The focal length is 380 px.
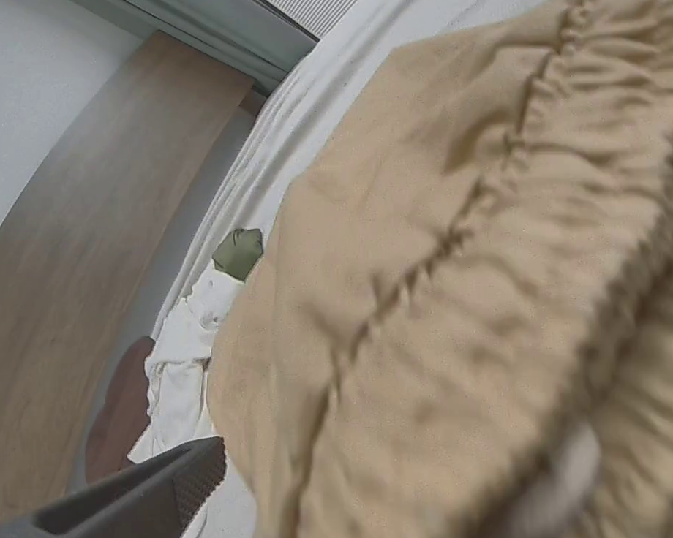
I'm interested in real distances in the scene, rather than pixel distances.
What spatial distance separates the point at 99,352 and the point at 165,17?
0.988 metres

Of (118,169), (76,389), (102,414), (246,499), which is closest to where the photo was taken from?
(246,499)

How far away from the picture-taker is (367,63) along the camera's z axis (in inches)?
15.29

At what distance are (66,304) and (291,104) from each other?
2.317ft

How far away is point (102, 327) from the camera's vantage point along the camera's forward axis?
86.3 centimetres

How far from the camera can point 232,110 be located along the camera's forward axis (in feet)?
3.836

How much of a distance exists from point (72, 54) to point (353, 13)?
3.029 ft

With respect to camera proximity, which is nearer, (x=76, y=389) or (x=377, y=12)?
(x=377, y=12)

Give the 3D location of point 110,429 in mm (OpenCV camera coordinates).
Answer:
(-328, 227, 490)

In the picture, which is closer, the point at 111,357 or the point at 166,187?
the point at 111,357

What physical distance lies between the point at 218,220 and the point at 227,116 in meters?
0.525

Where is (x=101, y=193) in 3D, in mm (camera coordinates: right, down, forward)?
(-627, -192, 929)

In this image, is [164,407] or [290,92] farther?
[290,92]

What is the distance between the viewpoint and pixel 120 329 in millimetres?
883

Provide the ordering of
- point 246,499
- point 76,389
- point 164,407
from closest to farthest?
1. point 246,499
2. point 164,407
3. point 76,389

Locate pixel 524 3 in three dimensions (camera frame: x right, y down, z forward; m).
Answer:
(0.107, -0.160, 0.178)

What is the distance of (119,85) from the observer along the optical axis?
1.006 meters

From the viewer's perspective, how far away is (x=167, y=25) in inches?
41.27

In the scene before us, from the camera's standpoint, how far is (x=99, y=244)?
902 mm

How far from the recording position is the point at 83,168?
3.009ft

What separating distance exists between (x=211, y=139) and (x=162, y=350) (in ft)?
2.952

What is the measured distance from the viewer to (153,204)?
0.991m

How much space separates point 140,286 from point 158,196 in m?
0.250
